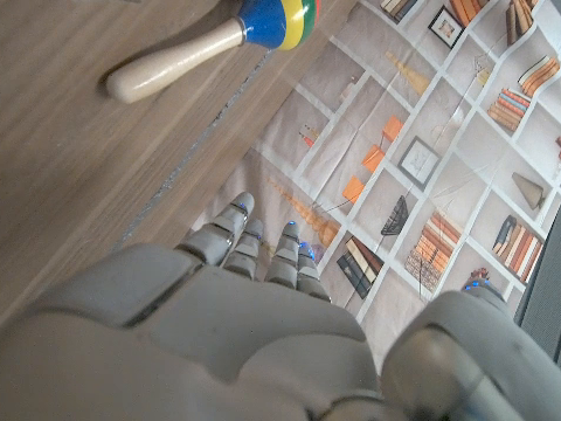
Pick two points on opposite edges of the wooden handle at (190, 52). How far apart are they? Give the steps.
Real size: about 9.9 cm
Edges: (109, 94), (242, 27)
Size in the image = sqrt((242 - 109)^2 + (94 - 27)^2) = 149 px
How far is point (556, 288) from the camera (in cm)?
132.4
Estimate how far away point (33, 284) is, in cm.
19.5
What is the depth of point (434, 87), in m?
0.723
